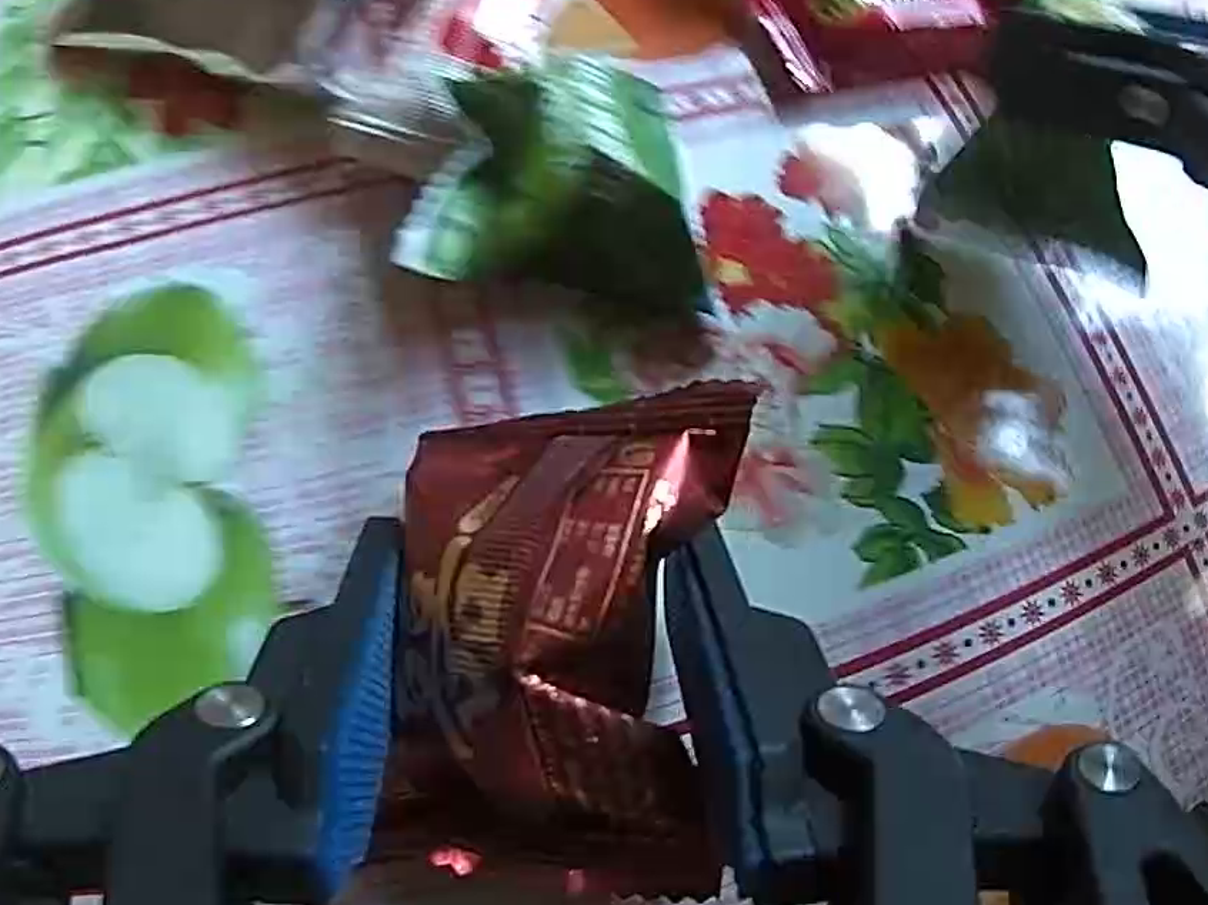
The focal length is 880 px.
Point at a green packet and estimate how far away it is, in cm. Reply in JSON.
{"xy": [570, 186], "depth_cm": 13.4}
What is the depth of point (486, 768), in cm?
8.9
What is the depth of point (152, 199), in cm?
17.1
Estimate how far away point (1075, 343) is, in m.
0.153
